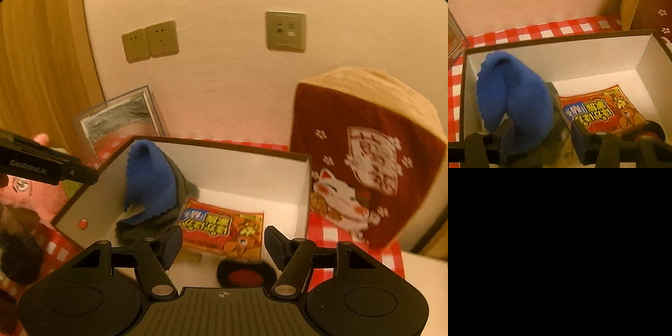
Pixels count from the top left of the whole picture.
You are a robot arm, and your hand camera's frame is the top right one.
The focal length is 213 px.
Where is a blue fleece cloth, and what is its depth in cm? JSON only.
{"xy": [514, 102], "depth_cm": 32.8}
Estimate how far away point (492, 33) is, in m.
0.52
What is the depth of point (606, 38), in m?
0.35
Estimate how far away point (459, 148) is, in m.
0.09
